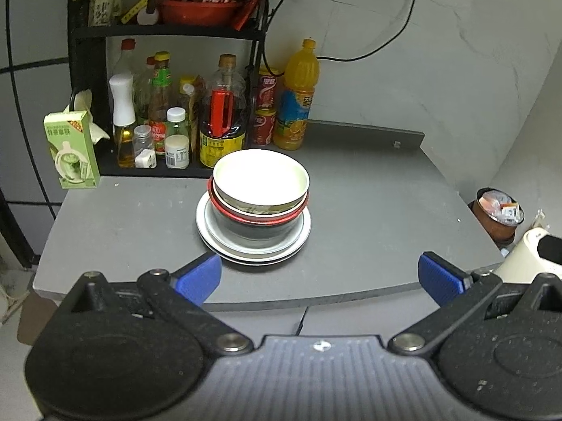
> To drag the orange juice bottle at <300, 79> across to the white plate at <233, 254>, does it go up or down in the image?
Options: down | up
down
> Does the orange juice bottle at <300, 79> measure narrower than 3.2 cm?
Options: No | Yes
No
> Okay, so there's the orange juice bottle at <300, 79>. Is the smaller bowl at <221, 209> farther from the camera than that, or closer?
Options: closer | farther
closer
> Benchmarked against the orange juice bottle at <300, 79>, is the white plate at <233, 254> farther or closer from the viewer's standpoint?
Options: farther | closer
closer
